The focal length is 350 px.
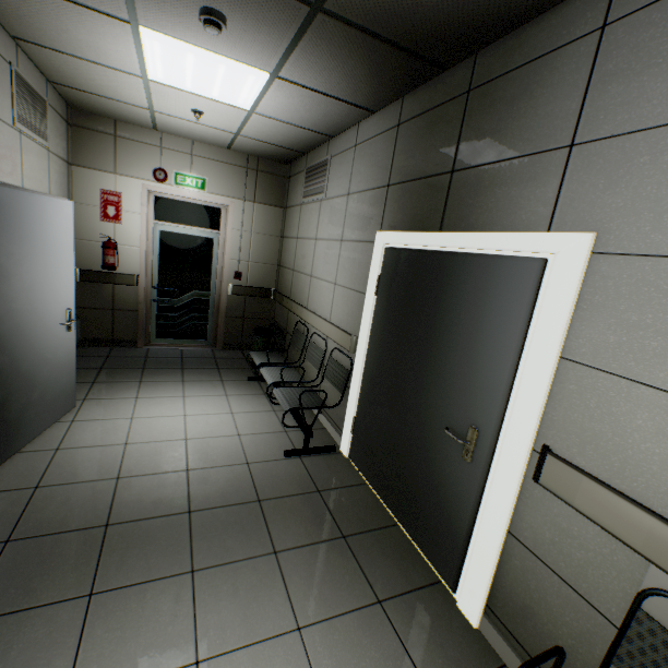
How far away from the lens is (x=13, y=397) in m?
2.71

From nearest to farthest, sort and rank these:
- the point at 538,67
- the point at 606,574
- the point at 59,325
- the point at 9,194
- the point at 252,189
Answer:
1. the point at 606,574
2. the point at 538,67
3. the point at 9,194
4. the point at 59,325
5. the point at 252,189

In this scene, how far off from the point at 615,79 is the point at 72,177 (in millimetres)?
6002

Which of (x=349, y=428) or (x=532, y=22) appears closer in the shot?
(x=532, y=22)

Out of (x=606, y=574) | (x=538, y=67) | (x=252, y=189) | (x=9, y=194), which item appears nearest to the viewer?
(x=606, y=574)

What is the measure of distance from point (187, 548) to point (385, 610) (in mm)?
1270

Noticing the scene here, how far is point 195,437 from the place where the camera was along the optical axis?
136 inches

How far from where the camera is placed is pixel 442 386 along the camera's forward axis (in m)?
2.30

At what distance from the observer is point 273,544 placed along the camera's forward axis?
2.35 metres

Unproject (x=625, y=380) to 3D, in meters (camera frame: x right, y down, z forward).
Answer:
(1.19, 0.19, 1.41)

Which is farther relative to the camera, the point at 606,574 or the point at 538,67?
the point at 538,67

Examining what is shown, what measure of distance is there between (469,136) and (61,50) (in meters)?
3.54

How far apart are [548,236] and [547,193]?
240mm

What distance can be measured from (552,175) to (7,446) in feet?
13.3

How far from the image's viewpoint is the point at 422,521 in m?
2.42

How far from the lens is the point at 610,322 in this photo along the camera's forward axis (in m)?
1.47

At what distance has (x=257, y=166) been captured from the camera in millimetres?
5776

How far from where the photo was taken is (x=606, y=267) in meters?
1.49

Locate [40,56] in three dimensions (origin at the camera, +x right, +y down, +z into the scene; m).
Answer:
(-2.68, -2.54, 3.23)

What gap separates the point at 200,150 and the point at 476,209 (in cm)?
483

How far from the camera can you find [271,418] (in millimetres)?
4051

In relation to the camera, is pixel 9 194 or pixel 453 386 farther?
pixel 9 194

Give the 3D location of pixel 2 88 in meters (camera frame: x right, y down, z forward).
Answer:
(-2.71, -2.01, 2.89)
